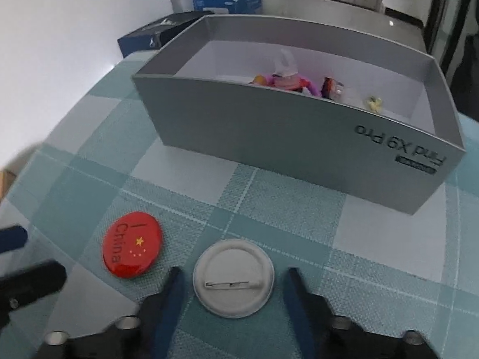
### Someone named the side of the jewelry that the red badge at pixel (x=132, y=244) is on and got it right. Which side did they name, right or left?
Left

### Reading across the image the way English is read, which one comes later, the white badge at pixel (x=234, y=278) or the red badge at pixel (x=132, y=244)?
The white badge

